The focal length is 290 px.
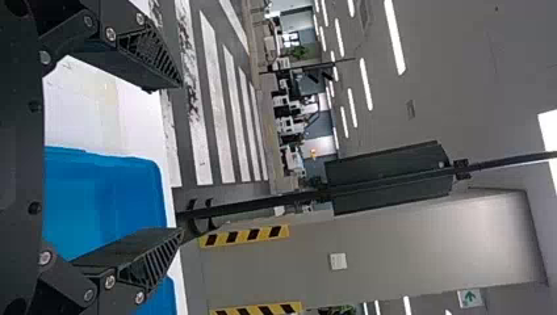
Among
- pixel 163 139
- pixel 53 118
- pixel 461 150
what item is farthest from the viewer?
pixel 461 150

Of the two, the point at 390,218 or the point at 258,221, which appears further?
the point at 258,221

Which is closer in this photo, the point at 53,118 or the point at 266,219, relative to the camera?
the point at 53,118

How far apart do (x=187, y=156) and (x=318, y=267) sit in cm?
148.9

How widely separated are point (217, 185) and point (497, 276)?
2.679 m

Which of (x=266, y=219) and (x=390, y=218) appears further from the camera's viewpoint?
(x=266, y=219)

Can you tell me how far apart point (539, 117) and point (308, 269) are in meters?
2.009

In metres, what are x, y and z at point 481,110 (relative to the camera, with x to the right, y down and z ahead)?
(1.846, -0.422, 2.632)

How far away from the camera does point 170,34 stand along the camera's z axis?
8.405 feet

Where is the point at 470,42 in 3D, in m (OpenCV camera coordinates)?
(1.755, -1.063, 2.641)

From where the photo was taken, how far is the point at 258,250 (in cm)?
242.4

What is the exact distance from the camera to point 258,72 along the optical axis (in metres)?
7.001

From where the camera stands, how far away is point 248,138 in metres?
5.324

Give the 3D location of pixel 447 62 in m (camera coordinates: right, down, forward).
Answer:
(1.796, -1.028, 3.097)

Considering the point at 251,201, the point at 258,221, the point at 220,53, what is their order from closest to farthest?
1. the point at 251,201
2. the point at 258,221
3. the point at 220,53

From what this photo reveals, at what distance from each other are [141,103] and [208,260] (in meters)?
2.153

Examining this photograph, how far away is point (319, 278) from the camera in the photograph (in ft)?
7.675

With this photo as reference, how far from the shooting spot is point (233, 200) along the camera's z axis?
3717 millimetres

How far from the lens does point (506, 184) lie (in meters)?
2.391

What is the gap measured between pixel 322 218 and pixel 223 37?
11.563 feet

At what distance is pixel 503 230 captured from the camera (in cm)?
218.7

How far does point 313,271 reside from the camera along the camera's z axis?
7.716ft

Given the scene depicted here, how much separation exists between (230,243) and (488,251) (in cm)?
205.8
